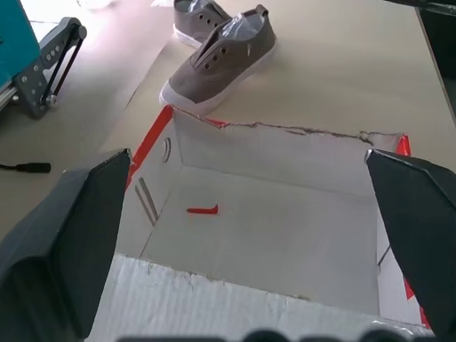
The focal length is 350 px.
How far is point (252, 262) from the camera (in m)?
0.290
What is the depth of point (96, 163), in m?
0.086
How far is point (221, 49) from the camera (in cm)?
39.2
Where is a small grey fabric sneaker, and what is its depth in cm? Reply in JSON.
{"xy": [239, 47], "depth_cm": 39.3}
